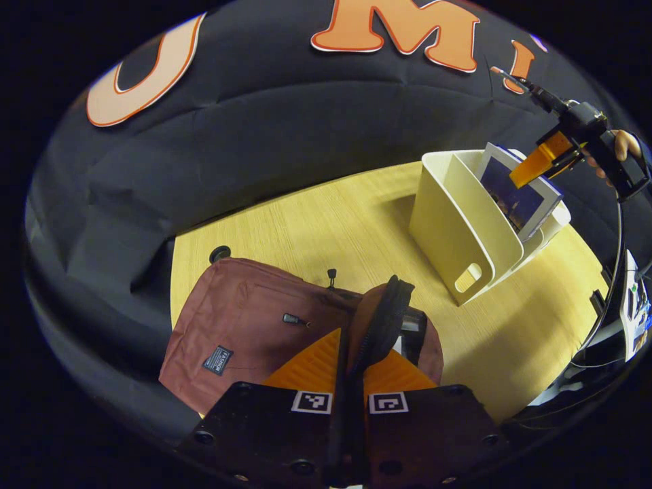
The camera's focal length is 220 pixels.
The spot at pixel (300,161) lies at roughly 427 millimetres from the camera.
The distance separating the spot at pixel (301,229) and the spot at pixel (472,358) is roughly 465 millimetres.
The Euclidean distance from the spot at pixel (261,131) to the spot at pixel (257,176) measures 123 millimetres.
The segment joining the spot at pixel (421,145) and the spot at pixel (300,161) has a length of 310 millimetres.
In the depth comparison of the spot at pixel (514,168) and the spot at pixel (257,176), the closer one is the spot at pixel (514,168).
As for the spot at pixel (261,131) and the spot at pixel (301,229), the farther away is the spot at pixel (301,229).
